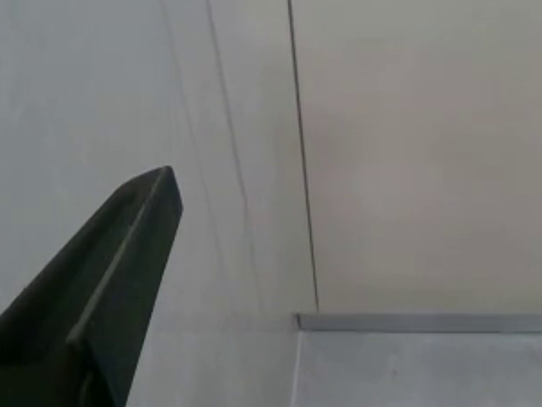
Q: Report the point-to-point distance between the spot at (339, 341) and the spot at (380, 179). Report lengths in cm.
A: 34.0 cm
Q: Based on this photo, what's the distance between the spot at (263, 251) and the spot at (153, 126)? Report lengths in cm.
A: 29.7 cm
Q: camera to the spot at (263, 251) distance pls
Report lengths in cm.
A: 57.1 cm
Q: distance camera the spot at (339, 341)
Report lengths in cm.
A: 85.1 cm
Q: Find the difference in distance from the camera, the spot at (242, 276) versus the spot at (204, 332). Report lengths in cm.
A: 9.1 cm
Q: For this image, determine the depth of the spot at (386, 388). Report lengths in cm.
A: 79.2 cm
